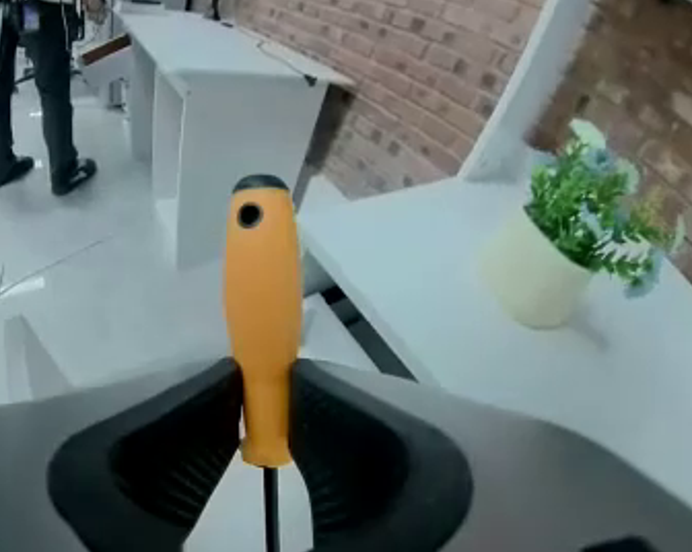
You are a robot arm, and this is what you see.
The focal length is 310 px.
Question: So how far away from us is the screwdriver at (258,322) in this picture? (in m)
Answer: It's about 0.105 m away.

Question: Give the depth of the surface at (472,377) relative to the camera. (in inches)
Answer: I'd estimate 10.2 in.

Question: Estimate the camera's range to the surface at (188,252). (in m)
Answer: About 1.022 m from the camera.

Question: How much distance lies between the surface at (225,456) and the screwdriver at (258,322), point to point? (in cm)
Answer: I'd say 5.4 cm.

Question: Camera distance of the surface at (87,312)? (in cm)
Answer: Close to 81.4 cm.

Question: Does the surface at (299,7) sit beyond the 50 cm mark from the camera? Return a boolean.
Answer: True

